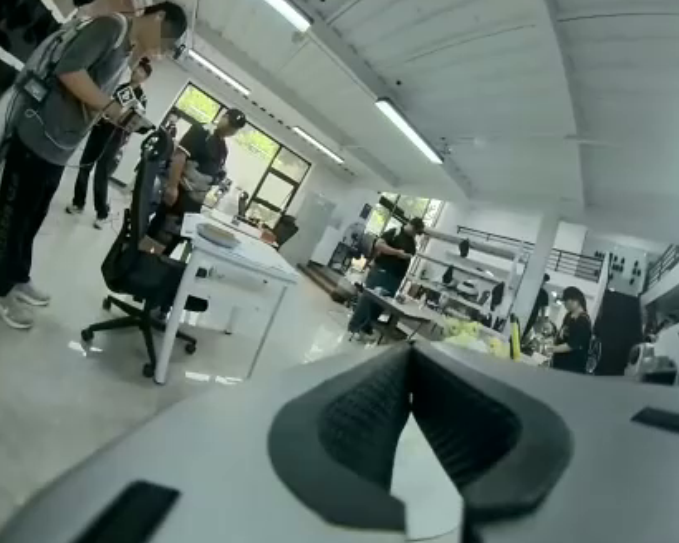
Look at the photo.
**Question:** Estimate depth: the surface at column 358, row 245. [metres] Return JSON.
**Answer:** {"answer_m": 5.084}

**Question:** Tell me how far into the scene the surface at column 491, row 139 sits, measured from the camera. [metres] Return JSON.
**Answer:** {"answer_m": 2.261}

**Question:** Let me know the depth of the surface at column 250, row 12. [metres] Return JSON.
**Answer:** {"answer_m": 1.943}

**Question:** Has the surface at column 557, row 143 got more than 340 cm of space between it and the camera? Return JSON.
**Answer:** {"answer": false}

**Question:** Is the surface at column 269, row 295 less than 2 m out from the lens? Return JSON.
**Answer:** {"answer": true}

